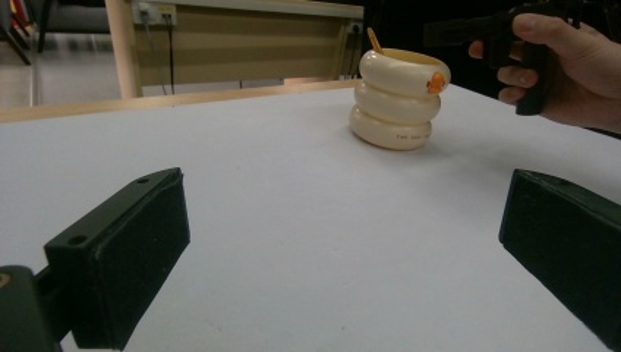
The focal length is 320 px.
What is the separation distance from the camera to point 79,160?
27.5 centimetres

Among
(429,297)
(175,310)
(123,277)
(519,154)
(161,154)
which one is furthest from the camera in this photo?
(519,154)

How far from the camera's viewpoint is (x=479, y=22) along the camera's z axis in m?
0.32

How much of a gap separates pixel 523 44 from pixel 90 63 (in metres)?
3.22

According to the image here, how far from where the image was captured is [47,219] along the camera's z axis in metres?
0.21

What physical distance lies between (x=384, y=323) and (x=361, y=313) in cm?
1.4

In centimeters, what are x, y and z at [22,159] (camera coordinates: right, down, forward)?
(-24.1, -1.4, 26.4)

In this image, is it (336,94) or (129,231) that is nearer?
(129,231)

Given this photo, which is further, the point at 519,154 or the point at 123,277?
the point at 519,154

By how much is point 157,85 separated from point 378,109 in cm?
142.6

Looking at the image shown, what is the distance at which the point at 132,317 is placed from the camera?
0.07 meters

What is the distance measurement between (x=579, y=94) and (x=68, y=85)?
2763 millimetres

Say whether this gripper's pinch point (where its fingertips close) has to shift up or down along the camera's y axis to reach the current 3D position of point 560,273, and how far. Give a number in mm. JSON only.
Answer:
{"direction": "down", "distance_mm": 21}

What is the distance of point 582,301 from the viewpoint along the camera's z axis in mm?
70

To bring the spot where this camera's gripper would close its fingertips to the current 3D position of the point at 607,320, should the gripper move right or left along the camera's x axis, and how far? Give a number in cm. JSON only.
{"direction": "right", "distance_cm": 5.1}

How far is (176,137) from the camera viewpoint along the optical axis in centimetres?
33.6

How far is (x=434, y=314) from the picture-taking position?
19.0cm

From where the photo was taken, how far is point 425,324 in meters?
0.18

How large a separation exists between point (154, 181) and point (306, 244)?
158 millimetres

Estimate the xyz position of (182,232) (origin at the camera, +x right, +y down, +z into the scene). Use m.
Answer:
(-0.035, 0.015, 0.087)

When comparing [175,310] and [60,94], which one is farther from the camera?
[60,94]

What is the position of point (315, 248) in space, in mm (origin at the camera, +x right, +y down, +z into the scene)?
(4, 51, 224)

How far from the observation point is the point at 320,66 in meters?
1.90

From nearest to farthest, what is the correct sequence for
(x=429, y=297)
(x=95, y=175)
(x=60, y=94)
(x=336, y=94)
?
(x=429, y=297)
(x=95, y=175)
(x=336, y=94)
(x=60, y=94)

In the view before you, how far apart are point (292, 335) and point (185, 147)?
22.2 cm

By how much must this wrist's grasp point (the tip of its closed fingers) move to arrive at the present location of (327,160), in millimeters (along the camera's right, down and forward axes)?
(8, -19, 226)

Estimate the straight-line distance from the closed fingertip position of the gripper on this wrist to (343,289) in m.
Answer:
0.11
